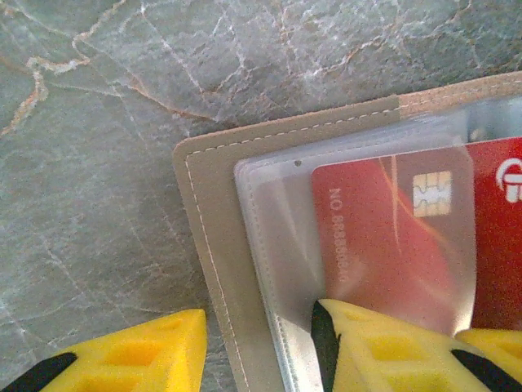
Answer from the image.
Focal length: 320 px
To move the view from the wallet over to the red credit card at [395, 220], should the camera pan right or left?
Right
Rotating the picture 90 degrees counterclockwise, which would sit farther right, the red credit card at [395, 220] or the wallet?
The red credit card
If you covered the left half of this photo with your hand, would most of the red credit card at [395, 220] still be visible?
Yes
